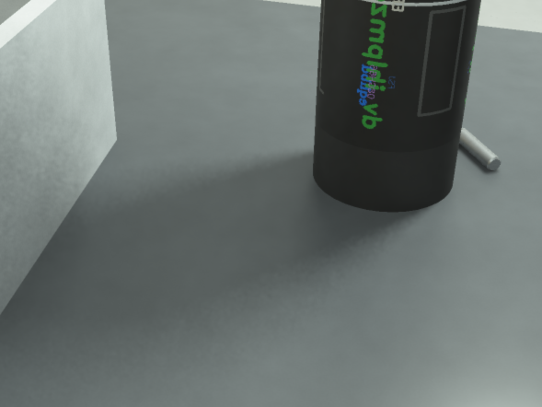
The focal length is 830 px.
**Depth to the spot at pixel <296, 119>, please.**
The spot at pixel <296, 119> has a depth from the camera of 58.6 cm.

**Estimate how far the spot at pixel <338, 369> lies from the spot at pixel <296, 260> in the physical scene.**
The vector from the spot at pixel <296, 260> to the spot at pixel <338, 369> has a length of 8.4 cm.

**Report the depth value at the spot at pixel <338, 369>.**
The spot at pixel <338, 369> has a depth from the camera of 37.3 cm.

